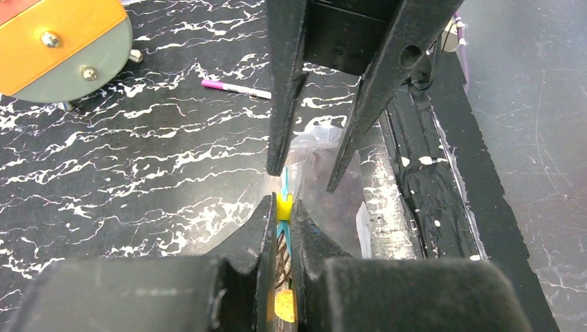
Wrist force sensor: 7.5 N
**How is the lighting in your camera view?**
Bright, with some glare

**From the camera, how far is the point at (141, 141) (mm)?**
about 504 millimeters

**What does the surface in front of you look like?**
Black with white marble-like veins

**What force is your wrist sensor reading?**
My wrist force sensor reads 7.5 N.

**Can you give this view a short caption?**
Gripper jaws above a cluttered work surface

